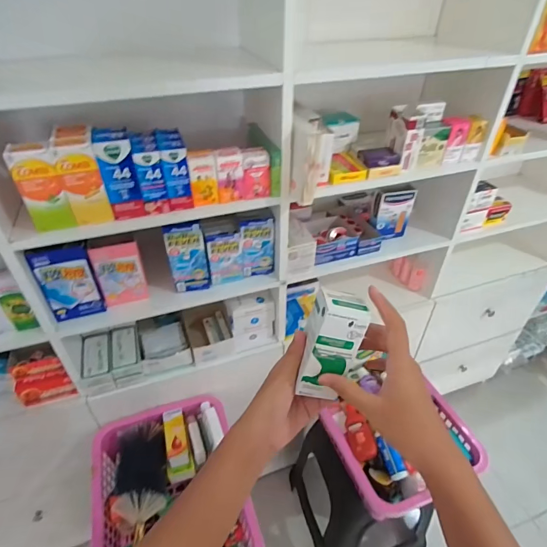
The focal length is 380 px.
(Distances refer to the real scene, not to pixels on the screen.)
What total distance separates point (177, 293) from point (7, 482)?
0.794m

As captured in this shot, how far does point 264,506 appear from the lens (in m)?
1.290

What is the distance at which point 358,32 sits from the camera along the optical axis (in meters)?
0.856

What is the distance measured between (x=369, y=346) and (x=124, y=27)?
25.03 inches

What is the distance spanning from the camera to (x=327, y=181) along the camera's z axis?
764 mm

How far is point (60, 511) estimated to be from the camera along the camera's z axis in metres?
1.128

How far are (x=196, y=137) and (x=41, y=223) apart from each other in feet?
1.097

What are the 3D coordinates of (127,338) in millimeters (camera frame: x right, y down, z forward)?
(-361, 160, 929)

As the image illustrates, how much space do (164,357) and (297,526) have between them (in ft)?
2.608

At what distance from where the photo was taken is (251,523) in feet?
2.531

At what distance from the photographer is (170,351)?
2.969 feet

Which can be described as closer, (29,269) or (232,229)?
(29,269)

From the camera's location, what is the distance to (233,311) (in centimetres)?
94.1

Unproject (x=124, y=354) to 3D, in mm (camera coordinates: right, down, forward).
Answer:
(-350, 191, 887)

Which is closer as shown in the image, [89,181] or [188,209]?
[89,181]

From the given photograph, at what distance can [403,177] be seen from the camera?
2.670 feet

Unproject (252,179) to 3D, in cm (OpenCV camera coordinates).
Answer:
(-3.9, -17.4, 69.3)

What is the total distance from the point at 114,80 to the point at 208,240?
0.325 m

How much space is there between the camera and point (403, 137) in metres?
0.778

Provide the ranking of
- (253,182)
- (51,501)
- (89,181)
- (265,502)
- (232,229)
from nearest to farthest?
(89,181) → (253,182) → (232,229) → (51,501) → (265,502)

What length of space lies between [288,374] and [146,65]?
60.3 centimetres

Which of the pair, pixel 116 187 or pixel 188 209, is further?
pixel 188 209

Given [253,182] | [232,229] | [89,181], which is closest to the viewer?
[89,181]
